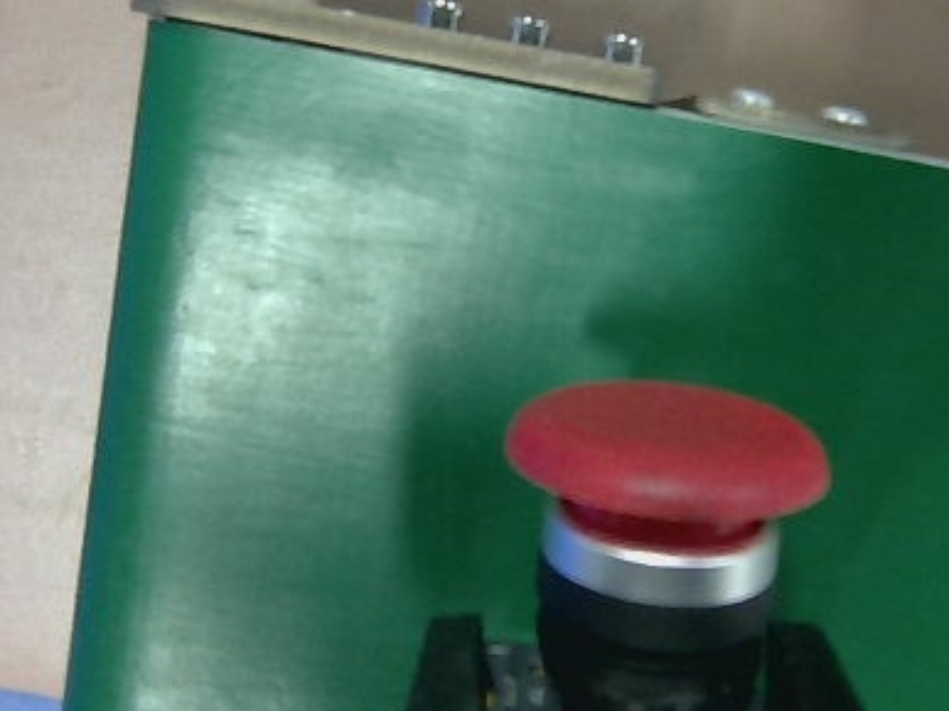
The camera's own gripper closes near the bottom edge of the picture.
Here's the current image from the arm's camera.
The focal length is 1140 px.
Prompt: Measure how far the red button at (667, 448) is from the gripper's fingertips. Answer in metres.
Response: 0.038

